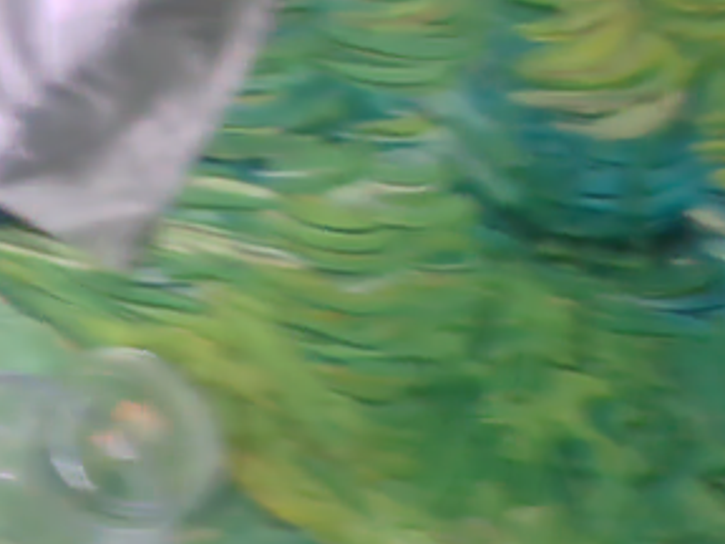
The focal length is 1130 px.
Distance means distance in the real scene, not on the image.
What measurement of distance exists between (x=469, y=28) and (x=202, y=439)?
0.614 feet

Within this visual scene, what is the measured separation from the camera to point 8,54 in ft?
1.272

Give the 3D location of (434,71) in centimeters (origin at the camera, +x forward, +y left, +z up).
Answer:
(43.0, -2.7, 7.5)

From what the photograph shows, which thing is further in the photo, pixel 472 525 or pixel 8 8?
pixel 472 525

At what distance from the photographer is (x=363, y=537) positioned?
439 mm

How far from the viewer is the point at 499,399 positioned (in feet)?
1.421

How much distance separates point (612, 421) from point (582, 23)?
0.494 feet

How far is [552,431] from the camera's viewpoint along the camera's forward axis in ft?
1.417

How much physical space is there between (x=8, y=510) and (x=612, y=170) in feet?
0.880

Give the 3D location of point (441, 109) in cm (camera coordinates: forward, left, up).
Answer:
(43.0, -3.0, 6.1)

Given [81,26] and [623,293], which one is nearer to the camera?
[81,26]

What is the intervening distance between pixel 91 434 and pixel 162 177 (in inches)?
4.08

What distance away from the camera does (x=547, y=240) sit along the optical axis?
1.408 feet

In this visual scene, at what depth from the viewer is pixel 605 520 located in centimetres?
43.2

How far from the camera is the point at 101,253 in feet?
1.406

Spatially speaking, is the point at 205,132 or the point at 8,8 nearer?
the point at 8,8

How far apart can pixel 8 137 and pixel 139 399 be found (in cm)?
11.2

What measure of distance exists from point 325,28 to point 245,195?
0.070 m

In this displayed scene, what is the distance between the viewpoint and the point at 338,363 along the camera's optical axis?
437mm

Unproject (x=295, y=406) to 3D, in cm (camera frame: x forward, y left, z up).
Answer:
(43.9, 2.6, -5.2)

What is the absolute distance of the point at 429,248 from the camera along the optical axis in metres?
0.433
